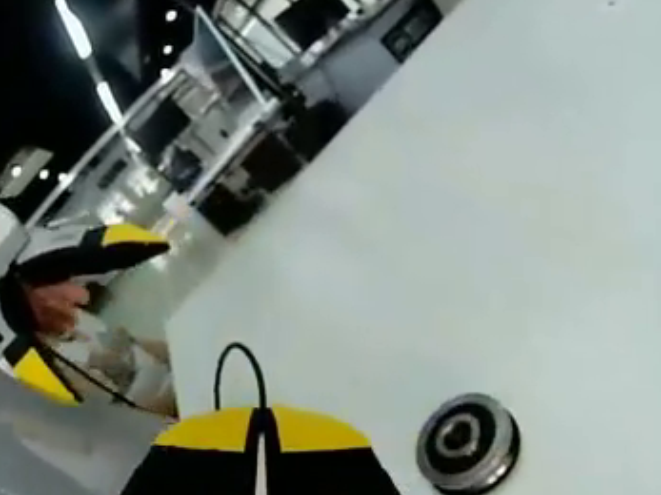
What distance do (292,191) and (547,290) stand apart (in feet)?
1.646

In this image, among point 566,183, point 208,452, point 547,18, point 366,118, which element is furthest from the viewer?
point 366,118

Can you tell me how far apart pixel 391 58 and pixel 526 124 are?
1.953 m

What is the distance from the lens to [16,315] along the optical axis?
0.216 meters

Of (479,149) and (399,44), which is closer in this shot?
(479,149)

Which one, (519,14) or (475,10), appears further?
(475,10)

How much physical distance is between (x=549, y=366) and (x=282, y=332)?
0.235 m

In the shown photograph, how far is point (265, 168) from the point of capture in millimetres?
4055

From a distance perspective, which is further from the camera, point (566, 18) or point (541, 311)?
point (566, 18)

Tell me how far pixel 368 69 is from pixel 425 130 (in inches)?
76.54

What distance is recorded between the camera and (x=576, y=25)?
1.076 ft

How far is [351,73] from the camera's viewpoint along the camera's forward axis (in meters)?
2.249

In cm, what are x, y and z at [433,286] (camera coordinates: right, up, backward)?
(6.7, -2.6, -25.4)

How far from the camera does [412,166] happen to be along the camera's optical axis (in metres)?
0.398

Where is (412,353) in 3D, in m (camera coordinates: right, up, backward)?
(0.049, -0.061, -0.226)

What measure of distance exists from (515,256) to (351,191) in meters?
0.268

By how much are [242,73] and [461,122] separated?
466mm

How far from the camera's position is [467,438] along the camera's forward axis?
141 mm

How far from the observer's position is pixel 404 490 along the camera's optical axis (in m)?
0.160

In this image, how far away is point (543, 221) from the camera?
219 millimetres

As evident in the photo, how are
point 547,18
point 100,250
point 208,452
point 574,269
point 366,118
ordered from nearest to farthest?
point 208,452 < point 574,269 < point 100,250 < point 547,18 < point 366,118

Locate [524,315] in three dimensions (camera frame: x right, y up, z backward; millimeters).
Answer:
(100, -36, -187)

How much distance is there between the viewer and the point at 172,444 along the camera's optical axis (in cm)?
7.6
